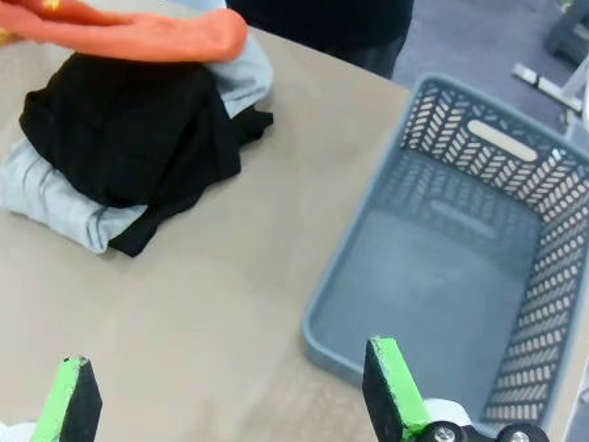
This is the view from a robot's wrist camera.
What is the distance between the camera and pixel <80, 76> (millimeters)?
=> 472 mm
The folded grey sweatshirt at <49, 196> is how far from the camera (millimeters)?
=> 461 mm
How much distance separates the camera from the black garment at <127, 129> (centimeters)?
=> 43.1 cm
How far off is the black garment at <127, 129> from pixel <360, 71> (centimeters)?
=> 33.0 cm
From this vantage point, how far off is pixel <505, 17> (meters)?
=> 2.016 m
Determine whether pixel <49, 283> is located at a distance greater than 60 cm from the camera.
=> no
